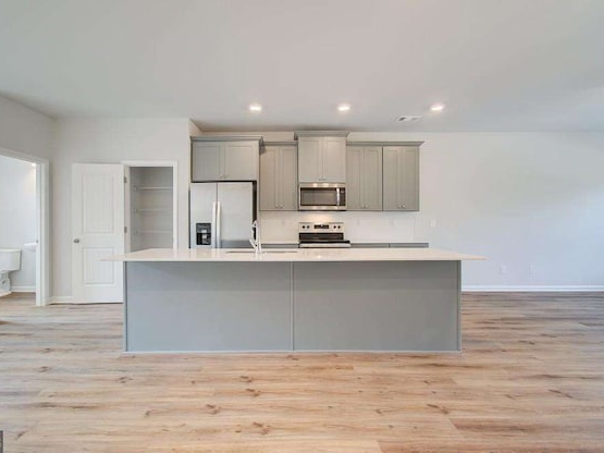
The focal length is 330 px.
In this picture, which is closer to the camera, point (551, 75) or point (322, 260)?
point (322, 260)

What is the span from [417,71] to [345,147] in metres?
1.89

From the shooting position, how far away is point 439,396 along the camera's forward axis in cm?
225

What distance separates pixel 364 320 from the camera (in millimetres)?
2989

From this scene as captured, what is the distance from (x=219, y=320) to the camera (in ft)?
9.54

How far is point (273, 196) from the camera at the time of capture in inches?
200

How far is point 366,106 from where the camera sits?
166 inches

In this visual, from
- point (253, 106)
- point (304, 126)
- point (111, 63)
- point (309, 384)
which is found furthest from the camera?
point (304, 126)

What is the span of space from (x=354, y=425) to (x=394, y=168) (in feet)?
13.3

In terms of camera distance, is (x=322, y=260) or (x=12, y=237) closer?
(x=322, y=260)

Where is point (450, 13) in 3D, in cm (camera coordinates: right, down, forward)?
(103, -149, 235)

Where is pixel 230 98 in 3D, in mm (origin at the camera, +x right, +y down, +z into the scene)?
(-868, -1530, 3879)

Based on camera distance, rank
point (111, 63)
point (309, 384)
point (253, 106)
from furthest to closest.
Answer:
point (253, 106) > point (111, 63) > point (309, 384)

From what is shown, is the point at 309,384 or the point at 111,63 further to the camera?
the point at 111,63

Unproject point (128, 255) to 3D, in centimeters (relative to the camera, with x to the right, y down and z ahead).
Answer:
(-150, 25, 276)

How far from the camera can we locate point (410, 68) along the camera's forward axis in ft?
10.5

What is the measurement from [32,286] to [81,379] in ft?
13.6

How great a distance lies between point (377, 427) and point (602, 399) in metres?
1.60

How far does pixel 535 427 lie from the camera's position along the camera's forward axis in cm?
196

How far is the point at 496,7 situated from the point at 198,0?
2016mm

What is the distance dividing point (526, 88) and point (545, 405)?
10.6 feet

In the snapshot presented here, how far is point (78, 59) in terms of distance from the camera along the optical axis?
287cm

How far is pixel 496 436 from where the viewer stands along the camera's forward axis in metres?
1.86
